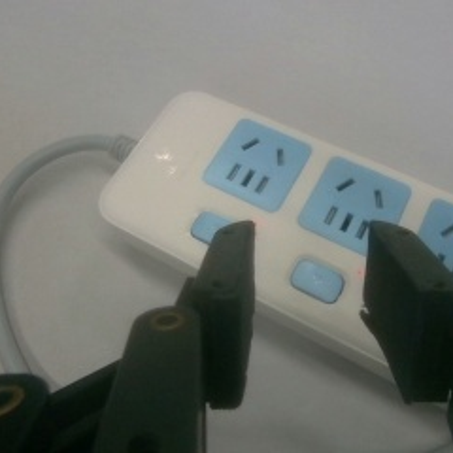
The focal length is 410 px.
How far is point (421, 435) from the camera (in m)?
0.150
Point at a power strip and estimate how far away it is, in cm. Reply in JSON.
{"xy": [221, 167], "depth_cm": 16.2}
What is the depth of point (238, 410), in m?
0.155
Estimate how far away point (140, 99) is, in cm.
21.3
